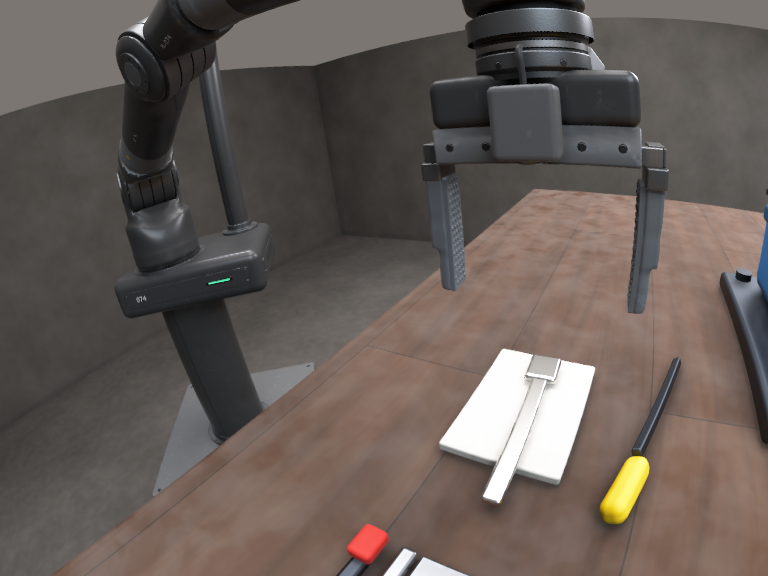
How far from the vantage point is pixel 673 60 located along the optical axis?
1.617 metres

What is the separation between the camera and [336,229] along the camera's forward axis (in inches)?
143.38

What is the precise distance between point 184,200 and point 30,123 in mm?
1159

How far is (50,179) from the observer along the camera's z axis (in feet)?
5.192

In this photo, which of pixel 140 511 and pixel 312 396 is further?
pixel 312 396

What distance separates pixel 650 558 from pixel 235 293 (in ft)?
2.499

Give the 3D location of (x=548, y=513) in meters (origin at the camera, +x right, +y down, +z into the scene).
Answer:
(0.101, 0.138, 0.202)

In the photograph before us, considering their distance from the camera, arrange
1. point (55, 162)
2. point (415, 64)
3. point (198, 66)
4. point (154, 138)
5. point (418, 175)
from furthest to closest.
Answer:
point (418, 175), point (415, 64), point (55, 162), point (154, 138), point (198, 66)

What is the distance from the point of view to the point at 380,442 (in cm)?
28.3

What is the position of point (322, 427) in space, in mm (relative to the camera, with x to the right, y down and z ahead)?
(-50, 113, 306)

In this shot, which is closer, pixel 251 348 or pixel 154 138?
pixel 154 138

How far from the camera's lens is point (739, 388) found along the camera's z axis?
9.53 inches

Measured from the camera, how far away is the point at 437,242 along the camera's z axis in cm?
24.9

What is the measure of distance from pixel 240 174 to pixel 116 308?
1.291 m

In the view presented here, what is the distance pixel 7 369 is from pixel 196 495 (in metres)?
2.318

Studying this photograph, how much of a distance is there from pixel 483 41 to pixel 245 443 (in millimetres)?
325

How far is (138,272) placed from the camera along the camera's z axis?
28.56 inches

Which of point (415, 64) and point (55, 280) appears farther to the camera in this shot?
point (415, 64)

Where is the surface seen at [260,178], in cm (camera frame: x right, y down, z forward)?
(-94.0, -83.3, 284.2)

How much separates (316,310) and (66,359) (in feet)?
5.212

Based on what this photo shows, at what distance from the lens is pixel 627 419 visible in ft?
0.835

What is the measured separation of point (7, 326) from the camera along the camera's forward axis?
4.792 feet

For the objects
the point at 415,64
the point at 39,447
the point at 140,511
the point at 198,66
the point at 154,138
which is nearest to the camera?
the point at 140,511
